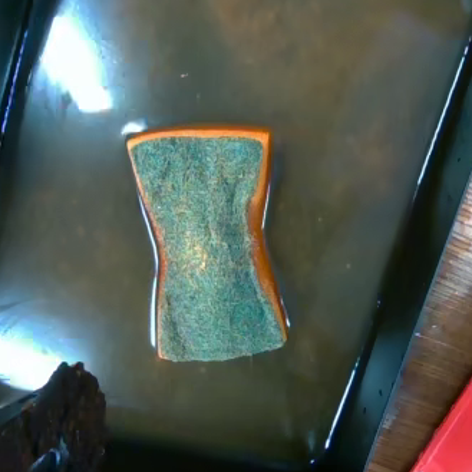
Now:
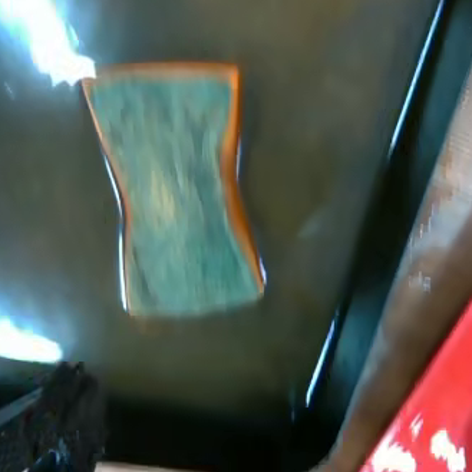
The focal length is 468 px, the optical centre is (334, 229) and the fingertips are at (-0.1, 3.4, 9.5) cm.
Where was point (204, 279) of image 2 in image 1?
[231, 327]
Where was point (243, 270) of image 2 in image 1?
[268, 319]
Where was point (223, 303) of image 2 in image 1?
[248, 351]
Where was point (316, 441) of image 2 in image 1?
out of view
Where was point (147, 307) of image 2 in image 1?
[176, 353]
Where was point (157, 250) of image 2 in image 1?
[188, 298]
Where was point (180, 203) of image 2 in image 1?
[211, 254]
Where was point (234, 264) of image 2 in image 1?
[260, 314]
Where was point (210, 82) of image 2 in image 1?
[243, 144]
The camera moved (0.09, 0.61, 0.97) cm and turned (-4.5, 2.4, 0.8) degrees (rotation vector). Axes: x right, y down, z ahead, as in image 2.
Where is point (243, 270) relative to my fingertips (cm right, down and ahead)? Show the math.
In image 1: (268, 319)
Lens distortion: small
With the camera's turn undone = (268, 319) rotated by (4.5, -2.4, -0.8) degrees = (250, 283)
Parallax in y = 283 - 270 = 13 px
Pixels from centre = 283 - 229 = 54 px
Depth = (focal length * move down - pixels from centre * move ahead) / parallax = (468 * 0.61 - 54 * 0.97) / 13 = (285.48 - 52.38) / 13 = 233.1 / 13 = 17.9 cm
Right of the camera = (x - centre x) * depth / focal length = (243 - 334) * 17.9 / 468 = -3.5 cm
Down from the camera = (y - centre y) * depth / focal length = (270 - 229) * 17.9 / 468 = 1.6 cm
Offset = (right, down, depth) - fingertips = (-3.5, 1.6, 17.9) - (-0.1, 3.4, 9.5) = (-3.4, -1.8, 8.4) cm
Is that point where the fingertips would close? no
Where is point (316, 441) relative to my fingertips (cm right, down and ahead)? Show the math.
In image 1: out of view, so can't triangulate
Estimated depth ≈ 21.7 cm
Right of the camera = (x - centre x) * depth / focal length = (316 - 334) * 21.7 / 468 = -0.8 cm
Down from the camera = (y - centre y) * depth / focal length = (441 - 229) * 21.7 / 468 = 9.8 cm
Offset = (right, down, depth) - fingertips = (-0.8, 9.8, 21.7) - (-0.1, 3.4, 9.5) = (-0.7, 6.4, 12.2) cm
Is that point where the fingertips would close? no
